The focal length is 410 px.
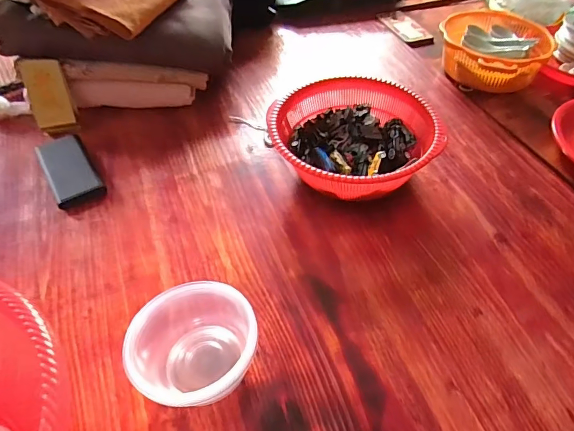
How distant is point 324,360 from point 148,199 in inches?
13.58

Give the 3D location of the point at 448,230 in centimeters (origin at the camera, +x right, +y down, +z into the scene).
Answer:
(22.4, 2.0, 54.6)

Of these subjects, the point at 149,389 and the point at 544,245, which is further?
the point at 544,245

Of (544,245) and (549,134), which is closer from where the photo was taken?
(544,245)

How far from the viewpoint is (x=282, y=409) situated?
1.362 ft

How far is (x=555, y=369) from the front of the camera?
409mm

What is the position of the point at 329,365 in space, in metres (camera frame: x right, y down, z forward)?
(0.047, 0.161, 0.439)

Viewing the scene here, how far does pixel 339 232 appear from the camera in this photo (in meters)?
0.56

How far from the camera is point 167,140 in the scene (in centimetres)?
71.2

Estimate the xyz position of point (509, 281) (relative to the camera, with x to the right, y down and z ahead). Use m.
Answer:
(0.282, 0.083, 0.487)

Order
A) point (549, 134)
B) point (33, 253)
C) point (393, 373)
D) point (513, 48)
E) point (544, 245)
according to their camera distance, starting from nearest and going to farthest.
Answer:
point (393, 373) < point (544, 245) < point (33, 253) < point (549, 134) < point (513, 48)

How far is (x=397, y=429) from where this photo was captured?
1.282 ft

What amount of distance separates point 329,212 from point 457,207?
18.7 cm

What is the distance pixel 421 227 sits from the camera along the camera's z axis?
1.812 feet

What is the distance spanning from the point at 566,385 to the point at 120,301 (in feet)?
1.66

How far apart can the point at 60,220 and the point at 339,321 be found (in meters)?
0.40

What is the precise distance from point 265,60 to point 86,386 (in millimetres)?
687

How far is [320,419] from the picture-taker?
0.40m

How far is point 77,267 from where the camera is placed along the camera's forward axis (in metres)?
0.55

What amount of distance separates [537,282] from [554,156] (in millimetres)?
258

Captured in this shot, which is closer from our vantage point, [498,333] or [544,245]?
[498,333]

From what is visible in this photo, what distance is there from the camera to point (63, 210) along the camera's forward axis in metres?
0.61

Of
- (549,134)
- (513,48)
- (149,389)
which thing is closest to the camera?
(149,389)
